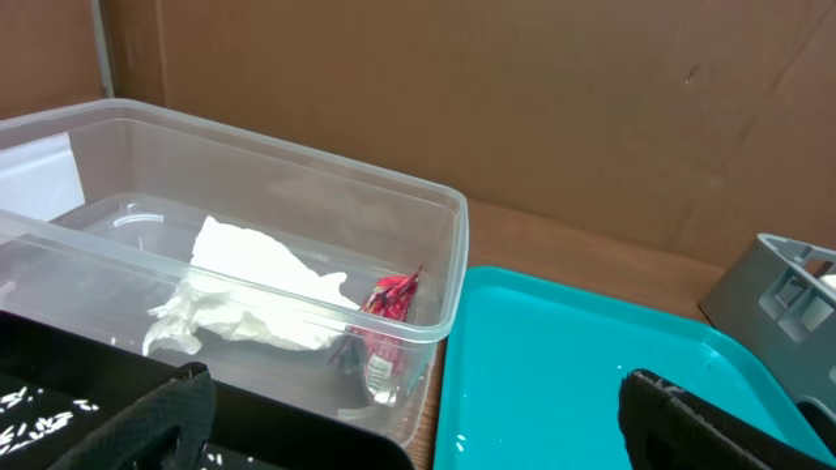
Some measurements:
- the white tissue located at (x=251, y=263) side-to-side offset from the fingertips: Left by 12.5 cm.
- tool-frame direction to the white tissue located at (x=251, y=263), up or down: Down.
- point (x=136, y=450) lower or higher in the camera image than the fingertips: Lower.
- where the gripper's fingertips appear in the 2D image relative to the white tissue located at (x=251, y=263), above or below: Below.
